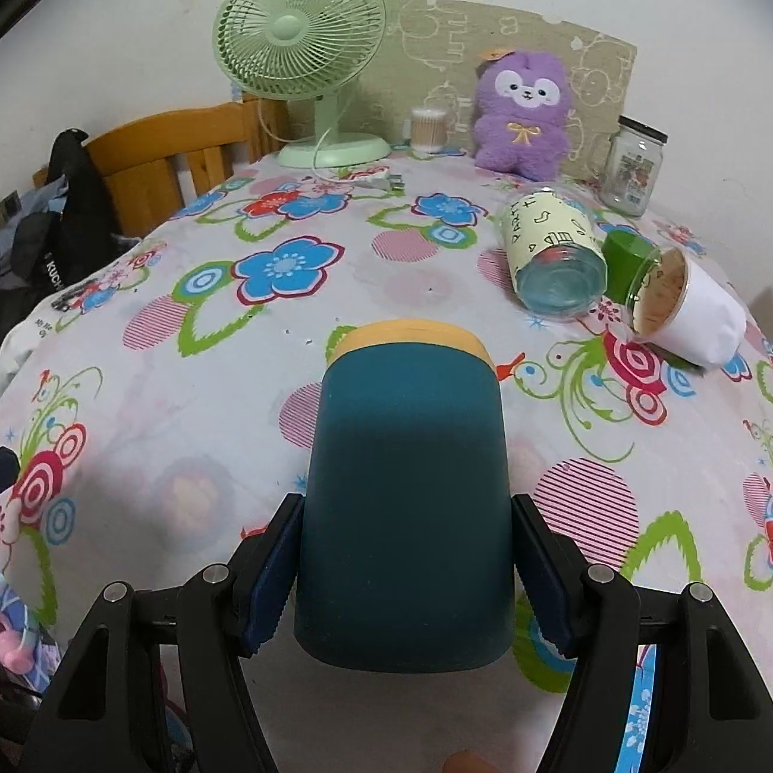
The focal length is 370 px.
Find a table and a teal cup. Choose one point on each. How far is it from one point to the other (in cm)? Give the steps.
Table: pixel (172, 369), depth: about 18.7 cm
Teal cup: pixel (404, 499), depth: about 9.2 cm
Offset across the image: about 14.8 cm
Depth offset = 18.7 - 9.2 = 9.5 cm
Total distance = sqrt(offset across the image^2 + depth offset^2) = sqrt(14.8^2 + 9.5^2) = 17.6 cm
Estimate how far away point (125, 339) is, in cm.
20.2
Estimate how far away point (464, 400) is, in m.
0.109
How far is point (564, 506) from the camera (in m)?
0.149
